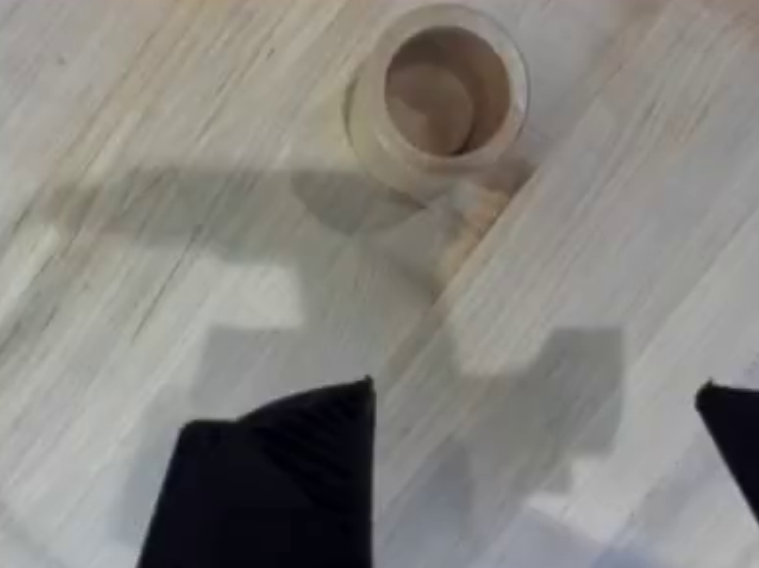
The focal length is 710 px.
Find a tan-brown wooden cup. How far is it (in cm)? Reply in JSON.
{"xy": [438, 90], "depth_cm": 29.2}
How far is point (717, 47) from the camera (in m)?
0.31
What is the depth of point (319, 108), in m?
0.30
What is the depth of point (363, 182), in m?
0.30
